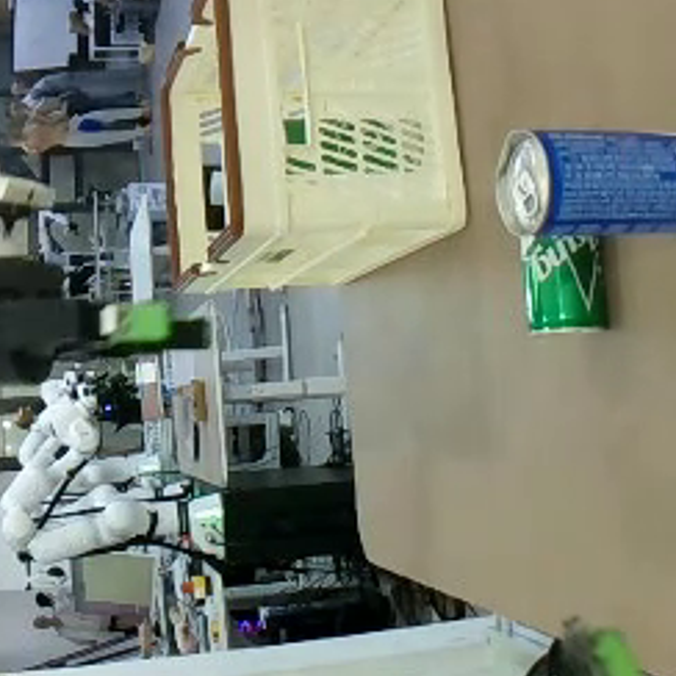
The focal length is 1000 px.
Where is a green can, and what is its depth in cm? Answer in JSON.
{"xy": [566, 267], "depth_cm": 62.2}
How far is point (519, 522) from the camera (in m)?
0.785
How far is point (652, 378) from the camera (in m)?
0.595
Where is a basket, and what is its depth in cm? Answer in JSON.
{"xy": [306, 92], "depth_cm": 78.7}
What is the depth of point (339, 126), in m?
0.803
